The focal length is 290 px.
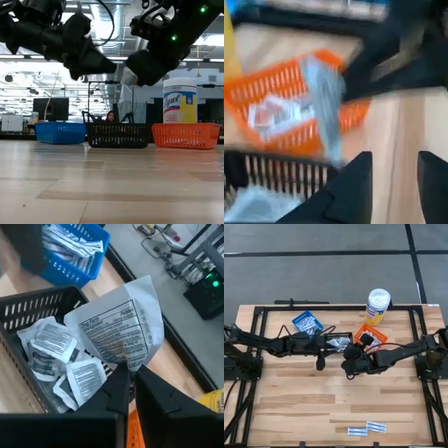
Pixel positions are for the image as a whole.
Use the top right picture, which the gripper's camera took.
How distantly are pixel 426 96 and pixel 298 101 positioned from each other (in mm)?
185

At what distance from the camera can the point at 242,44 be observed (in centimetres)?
53.4

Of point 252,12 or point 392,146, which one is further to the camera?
point 252,12

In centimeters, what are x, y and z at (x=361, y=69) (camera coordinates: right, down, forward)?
(1.5, -2.4, 16.4)

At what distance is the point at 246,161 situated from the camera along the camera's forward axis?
0.266 metres

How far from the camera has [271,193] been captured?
0.276m

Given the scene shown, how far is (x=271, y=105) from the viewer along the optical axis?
0.367m

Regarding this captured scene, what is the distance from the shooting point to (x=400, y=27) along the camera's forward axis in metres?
0.151

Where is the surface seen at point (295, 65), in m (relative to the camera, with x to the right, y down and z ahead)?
(-0.051, -0.060, 0.387)

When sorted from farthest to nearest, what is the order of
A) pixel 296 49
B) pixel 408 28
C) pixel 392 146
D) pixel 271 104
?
pixel 296 49 > pixel 271 104 > pixel 392 146 > pixel 408 28

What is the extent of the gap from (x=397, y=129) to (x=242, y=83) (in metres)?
0.194

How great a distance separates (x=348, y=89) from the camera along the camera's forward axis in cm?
16.4

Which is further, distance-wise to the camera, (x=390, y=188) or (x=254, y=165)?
(x=390, y=188)

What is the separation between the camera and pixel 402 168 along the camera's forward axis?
0.314 metres

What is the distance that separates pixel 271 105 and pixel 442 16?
26.2cm

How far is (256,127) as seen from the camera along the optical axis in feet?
1.116

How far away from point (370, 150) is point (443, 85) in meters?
0.197

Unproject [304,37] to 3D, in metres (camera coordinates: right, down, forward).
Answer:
(-0.057, -0.140, 0.560)

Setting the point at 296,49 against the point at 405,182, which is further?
the point at 296,49

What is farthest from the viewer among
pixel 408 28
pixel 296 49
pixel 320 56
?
pixel 296 49

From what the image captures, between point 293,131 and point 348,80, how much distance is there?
131mm

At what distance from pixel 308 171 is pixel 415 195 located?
113mm

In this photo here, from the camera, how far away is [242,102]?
0.358 meters
